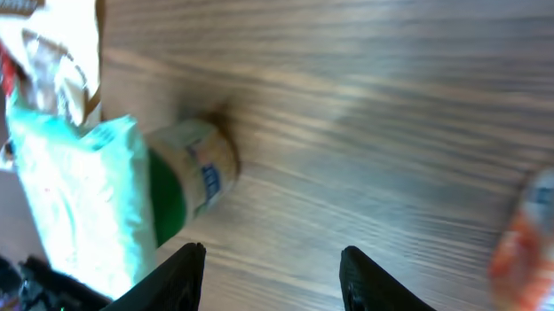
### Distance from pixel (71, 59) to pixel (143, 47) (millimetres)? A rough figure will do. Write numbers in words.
seventy-one millimetres

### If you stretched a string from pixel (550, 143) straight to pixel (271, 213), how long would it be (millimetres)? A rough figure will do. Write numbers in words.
one hundred seventy millimetres

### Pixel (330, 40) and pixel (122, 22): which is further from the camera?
pixel (122, 22)

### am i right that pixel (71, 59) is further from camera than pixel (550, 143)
yes

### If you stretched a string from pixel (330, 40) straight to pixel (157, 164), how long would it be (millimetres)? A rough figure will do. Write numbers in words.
one hundred nineteen millimetres

